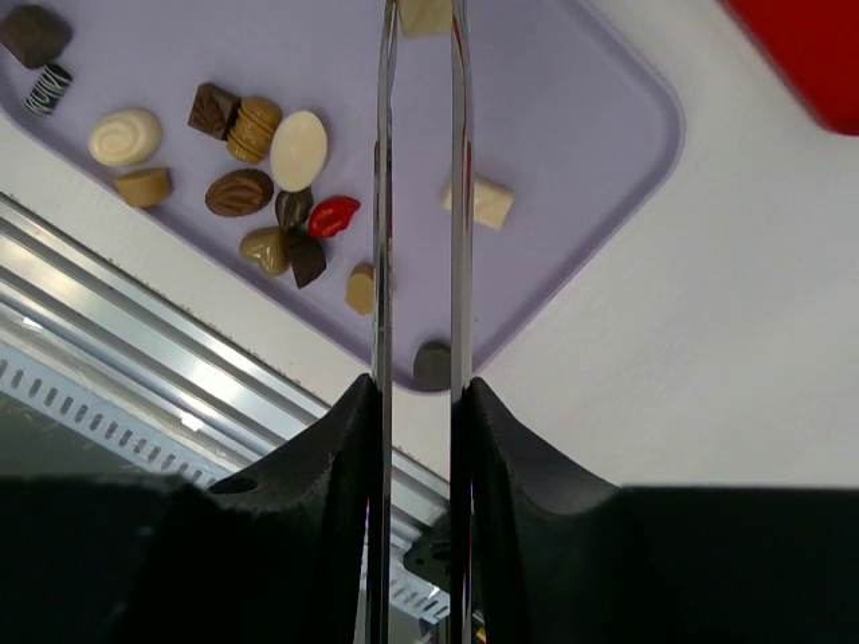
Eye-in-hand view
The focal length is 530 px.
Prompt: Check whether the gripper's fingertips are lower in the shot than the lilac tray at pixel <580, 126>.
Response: yes

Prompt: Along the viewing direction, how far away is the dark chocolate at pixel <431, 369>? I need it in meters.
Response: 0.319

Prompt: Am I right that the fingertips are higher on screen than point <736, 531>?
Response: yes

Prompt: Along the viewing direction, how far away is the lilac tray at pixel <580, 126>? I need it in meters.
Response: 0.272

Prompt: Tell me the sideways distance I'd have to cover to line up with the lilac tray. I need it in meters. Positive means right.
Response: 0.079

